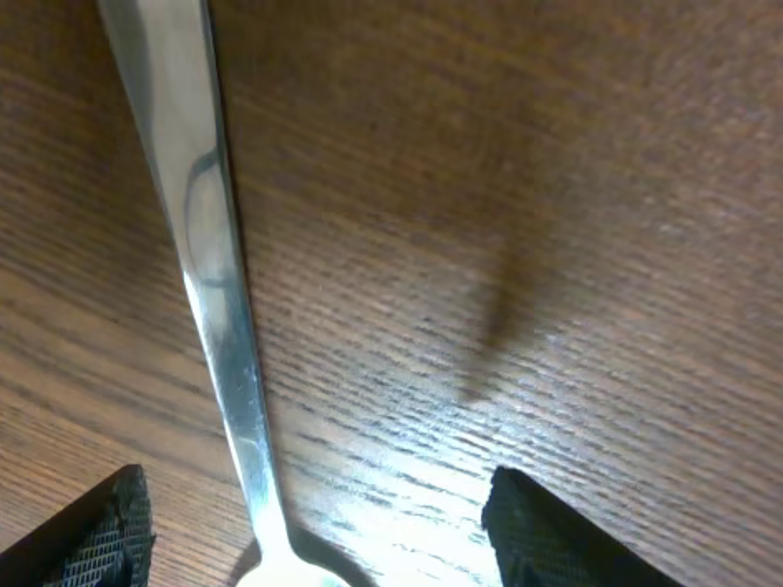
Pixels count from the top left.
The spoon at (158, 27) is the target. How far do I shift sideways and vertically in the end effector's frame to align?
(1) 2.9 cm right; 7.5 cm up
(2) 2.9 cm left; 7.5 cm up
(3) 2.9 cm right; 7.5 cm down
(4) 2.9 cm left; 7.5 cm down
2
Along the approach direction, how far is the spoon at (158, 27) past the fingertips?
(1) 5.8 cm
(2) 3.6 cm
2
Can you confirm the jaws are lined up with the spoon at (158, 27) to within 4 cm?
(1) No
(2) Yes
1
